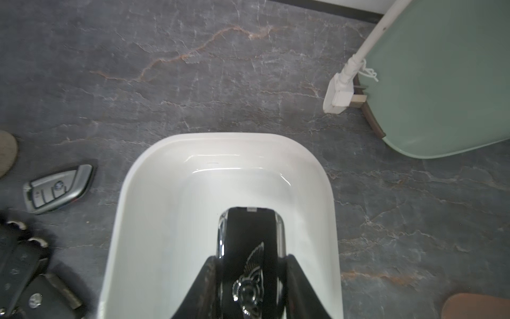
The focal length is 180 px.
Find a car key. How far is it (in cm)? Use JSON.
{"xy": [50, 192], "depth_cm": 20.3}
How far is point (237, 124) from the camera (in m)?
0.22
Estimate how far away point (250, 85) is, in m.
0.23
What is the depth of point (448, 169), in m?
0.19
